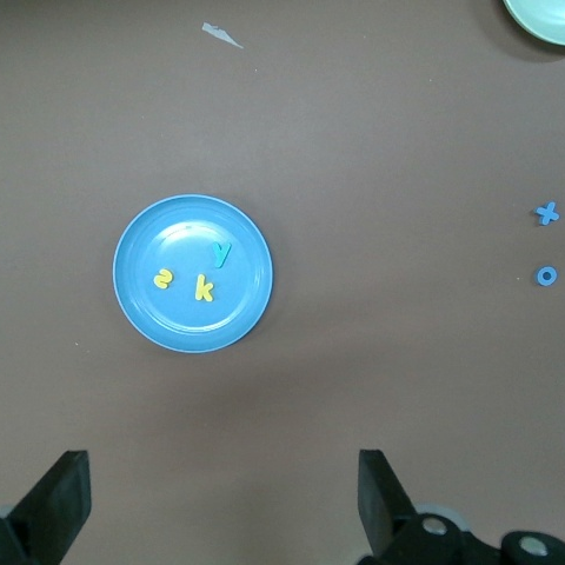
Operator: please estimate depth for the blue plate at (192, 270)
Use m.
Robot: 0.580
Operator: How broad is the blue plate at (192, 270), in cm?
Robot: 19.8
